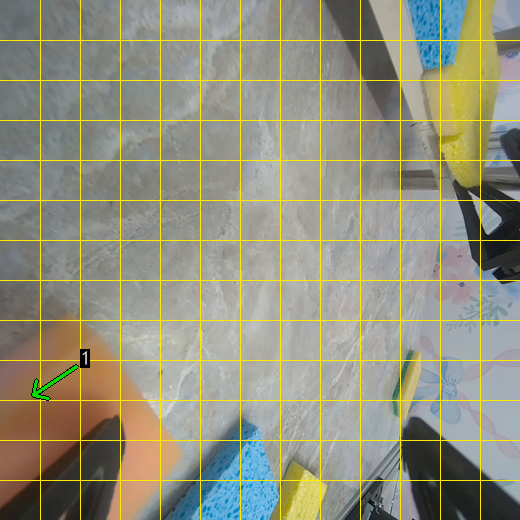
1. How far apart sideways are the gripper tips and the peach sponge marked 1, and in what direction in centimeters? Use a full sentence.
I need to move sideways to line up with the peach sponge marked 1, and the move is 6.3 cm left.
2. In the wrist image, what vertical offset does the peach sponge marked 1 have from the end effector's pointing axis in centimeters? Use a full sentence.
In the wrist camera image, the vertical offset of the peach sponge marked 1 from the gripper's pointing line is 2.2 cm up.
